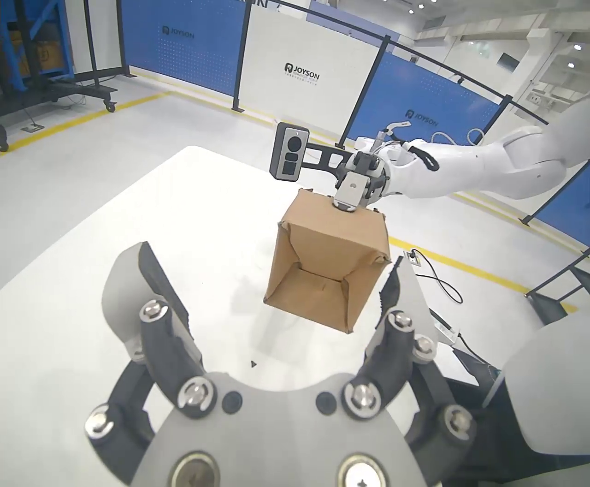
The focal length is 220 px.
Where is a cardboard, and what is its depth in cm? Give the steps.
Position in the image: (330, 258)
Edges: (307, 319), (345, 211)
Apparent size = sqrt((345 - 307)**2 + (319 - 211)**2) = 114 px
Physical size ~ 9.4 cm
Depth = focal length * physical size / apparent size = 220 * 9.4 / 114 = 18.1 cm
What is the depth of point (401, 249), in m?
1.678
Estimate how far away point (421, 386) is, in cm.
6.9
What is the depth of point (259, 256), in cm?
41.0
